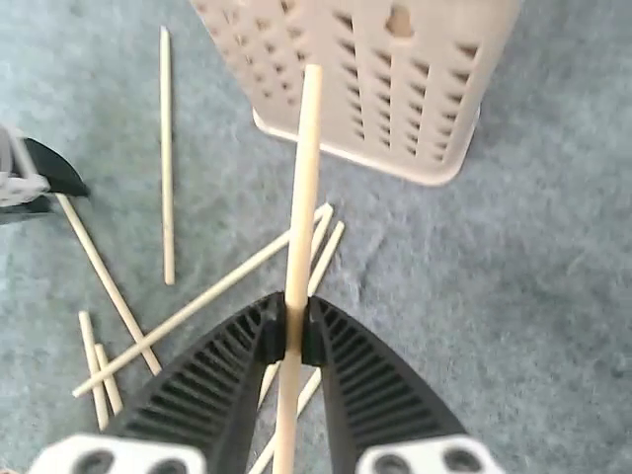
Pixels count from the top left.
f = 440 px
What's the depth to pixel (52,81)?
0.349 m
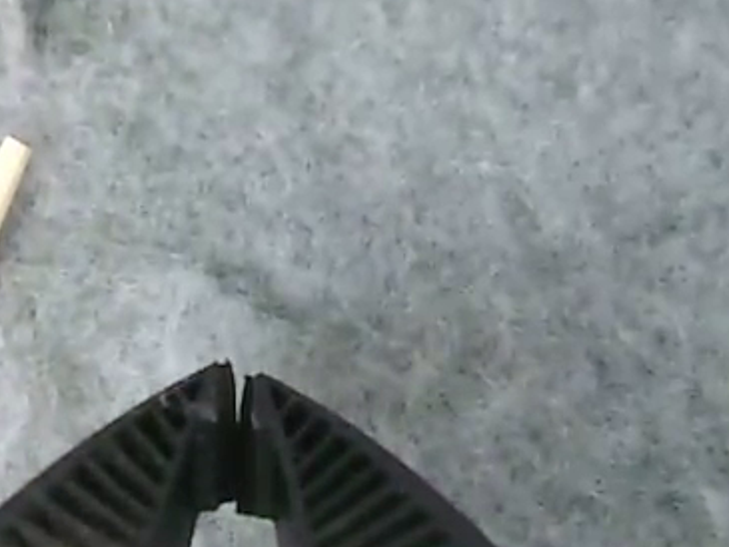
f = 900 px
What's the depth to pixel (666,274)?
0.138 m
